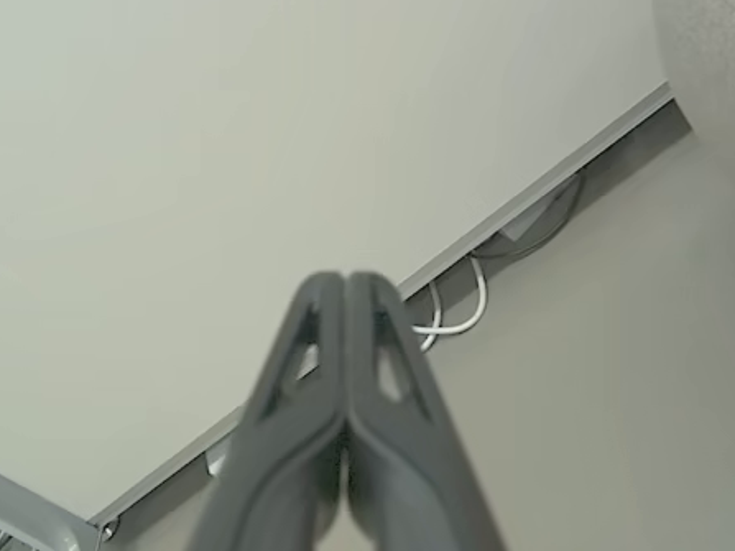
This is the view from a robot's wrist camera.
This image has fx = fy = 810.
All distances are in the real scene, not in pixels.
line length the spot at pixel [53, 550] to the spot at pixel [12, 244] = 0.443 m
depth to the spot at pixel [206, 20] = 0.691 m
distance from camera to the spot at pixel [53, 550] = 1.016 m
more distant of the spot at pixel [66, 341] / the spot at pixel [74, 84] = the spot at pixel [66, 341]
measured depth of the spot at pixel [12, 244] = 0.796 m
